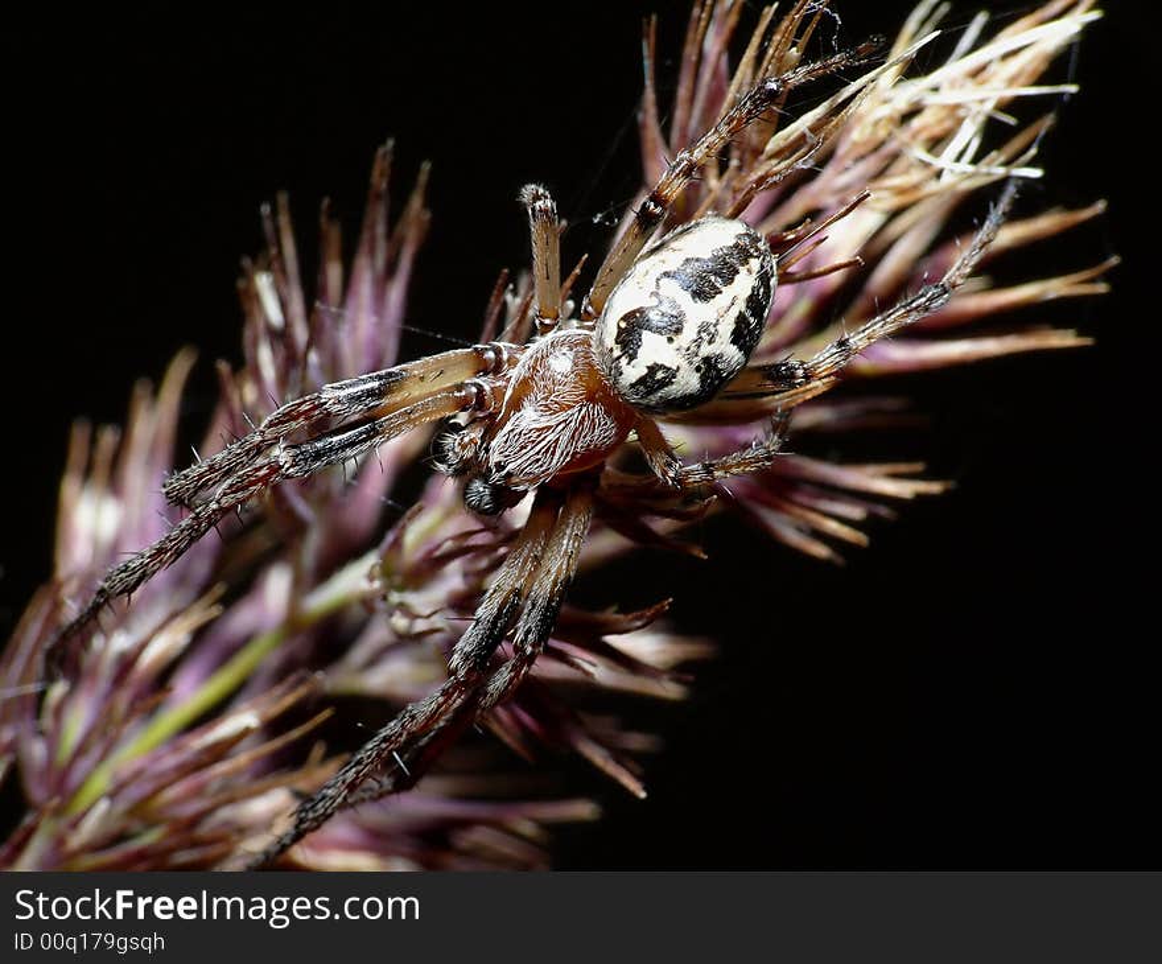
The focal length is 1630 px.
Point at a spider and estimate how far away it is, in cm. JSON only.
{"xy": [552, 424], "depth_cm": 3.6}
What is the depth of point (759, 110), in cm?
3.1
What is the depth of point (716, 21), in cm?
3.2
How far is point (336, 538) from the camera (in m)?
0.036
